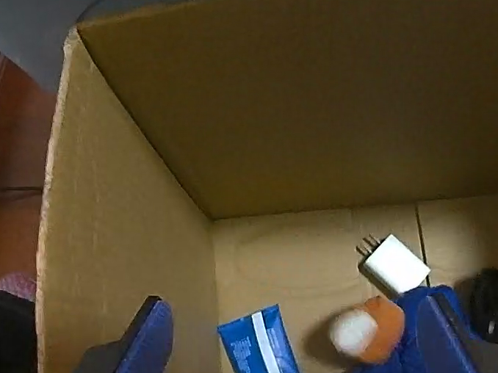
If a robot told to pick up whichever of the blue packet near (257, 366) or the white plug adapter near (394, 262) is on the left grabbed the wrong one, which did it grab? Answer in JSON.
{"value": "the white plug adapter"}
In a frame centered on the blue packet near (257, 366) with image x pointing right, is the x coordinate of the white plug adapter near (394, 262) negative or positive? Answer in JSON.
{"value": "positive"}
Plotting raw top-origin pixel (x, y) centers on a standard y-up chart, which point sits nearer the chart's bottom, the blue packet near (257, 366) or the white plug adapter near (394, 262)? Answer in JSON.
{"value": "the white plug adapter"}
